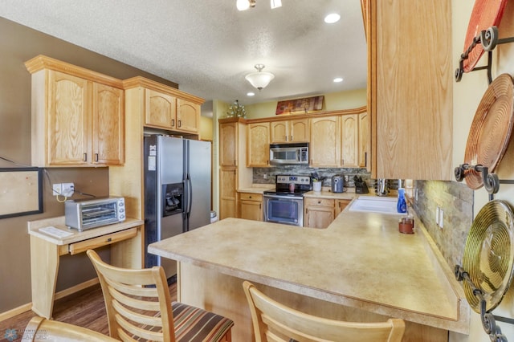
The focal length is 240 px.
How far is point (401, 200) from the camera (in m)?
2.398
